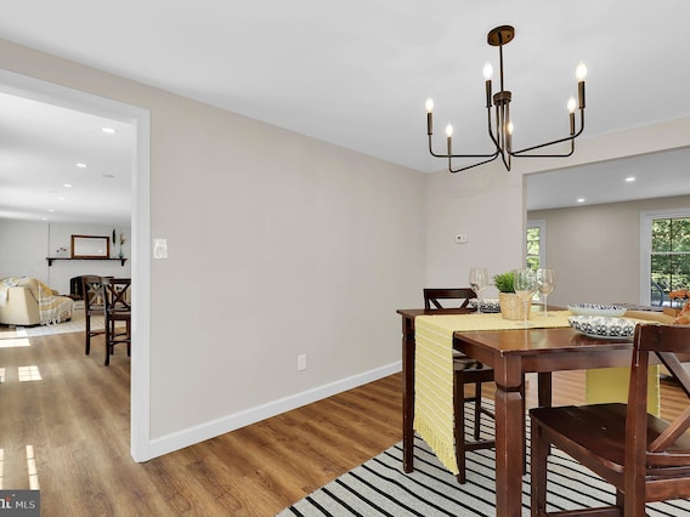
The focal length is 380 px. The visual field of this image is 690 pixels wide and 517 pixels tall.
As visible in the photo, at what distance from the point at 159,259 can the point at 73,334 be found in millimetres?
5251

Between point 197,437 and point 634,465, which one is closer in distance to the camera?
point 634,465

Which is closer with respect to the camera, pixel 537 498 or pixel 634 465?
pixel 634 465

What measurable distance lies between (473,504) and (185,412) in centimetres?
178

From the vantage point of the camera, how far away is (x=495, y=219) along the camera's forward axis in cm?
391

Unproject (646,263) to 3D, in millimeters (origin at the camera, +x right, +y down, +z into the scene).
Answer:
(5405, 96, 6722)

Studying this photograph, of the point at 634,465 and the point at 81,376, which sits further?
the point at 81,376

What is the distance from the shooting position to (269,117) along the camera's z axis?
2810mm

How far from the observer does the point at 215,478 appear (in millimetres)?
2043

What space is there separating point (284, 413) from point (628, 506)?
2.36 metres

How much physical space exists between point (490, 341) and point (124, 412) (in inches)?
117

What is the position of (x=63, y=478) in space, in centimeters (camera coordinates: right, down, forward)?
(-152, 119, 203)

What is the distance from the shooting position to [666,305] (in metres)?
6.51

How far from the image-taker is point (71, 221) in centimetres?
1005

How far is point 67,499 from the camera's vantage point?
186 cm

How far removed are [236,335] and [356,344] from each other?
1.33 metres

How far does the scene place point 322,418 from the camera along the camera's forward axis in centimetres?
287

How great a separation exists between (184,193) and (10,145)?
2499 mm

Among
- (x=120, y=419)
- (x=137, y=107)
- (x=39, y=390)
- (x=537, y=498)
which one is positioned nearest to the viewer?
(x=537, y=498)

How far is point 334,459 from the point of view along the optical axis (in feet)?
7.36

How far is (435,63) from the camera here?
2060mm

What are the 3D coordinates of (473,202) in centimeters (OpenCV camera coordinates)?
(139, -62, 408)

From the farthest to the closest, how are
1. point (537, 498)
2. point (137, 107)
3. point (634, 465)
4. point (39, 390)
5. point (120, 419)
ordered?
point (39, 390)
point (120, 419)
point (137, 107)
point (537, 498)
point (634, 465)
